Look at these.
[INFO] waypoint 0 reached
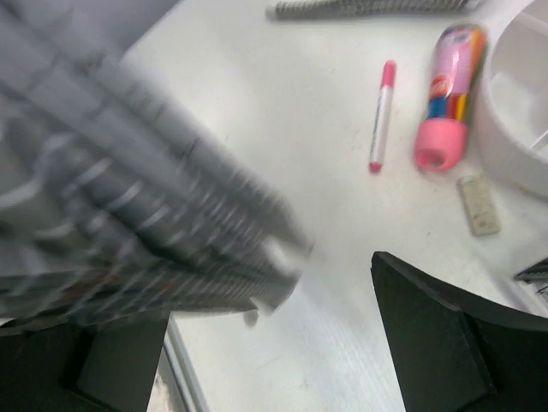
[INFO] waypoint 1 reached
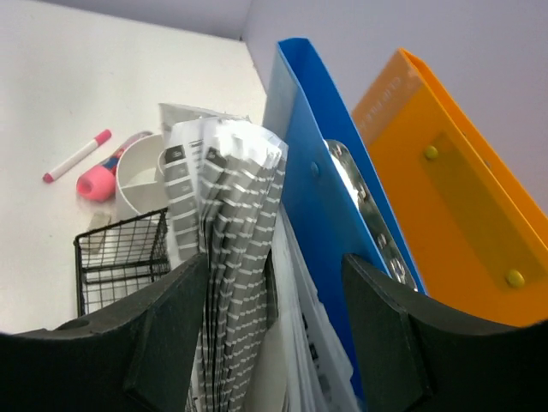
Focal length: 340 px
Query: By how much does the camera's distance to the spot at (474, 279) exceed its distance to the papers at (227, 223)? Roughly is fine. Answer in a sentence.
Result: Depth difference is 53 millimetres.
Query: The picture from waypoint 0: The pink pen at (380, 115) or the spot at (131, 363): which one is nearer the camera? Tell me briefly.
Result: The spot at (131, 363), by the look of it.
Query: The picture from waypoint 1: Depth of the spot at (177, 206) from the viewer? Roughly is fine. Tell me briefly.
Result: Approximately 148 millimetres.
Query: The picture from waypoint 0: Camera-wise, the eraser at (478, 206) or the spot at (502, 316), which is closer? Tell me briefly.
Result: Should be the spot at (502, 316).
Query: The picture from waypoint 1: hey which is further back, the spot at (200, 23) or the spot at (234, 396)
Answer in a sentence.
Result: The spot at (200, 23) is the more distant one.
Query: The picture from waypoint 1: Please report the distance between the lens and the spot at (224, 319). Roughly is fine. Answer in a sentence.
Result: The camera is 149 millimetres from the spot at (224, 319).
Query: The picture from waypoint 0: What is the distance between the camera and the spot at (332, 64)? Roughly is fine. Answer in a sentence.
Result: I'd say 397 millimetres.
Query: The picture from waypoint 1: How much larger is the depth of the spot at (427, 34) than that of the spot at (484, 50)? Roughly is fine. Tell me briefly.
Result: 54 millimetres farther.
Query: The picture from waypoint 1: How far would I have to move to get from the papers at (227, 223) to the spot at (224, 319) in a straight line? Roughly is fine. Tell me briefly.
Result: Somewhere around 42 millimetres.
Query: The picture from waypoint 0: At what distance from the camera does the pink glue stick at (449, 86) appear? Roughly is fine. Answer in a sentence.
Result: I'd estimate 302 millimetres.
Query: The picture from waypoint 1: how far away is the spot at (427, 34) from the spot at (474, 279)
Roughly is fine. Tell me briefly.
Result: About 323 millimetres apart.
